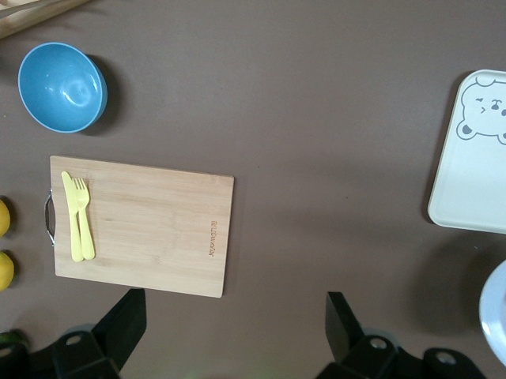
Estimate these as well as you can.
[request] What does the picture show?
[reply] It shows a tabletop seen from above with a cutting board, yellow cutlery, a blue bowl, a white bear tray and a few other items, with black gripper fingers at the bottom.
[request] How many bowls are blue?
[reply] There is one blue bowl.
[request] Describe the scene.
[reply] A wooden cutting board with a yellow knife and fork lies on a grey-brown surface, with a blue bowl above it and yellow fruit at the left edge. On the right are a white tray with a bear drawing and part of a pale round dish. Two black gripper fingers reach in from the bottom.
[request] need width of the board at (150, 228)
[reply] Close to 32.5 cm.
